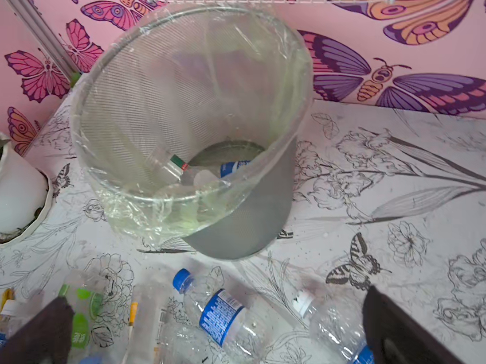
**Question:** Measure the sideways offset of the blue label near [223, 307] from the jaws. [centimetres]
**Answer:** 0.6 to the right

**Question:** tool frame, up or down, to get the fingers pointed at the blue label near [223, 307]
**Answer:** down

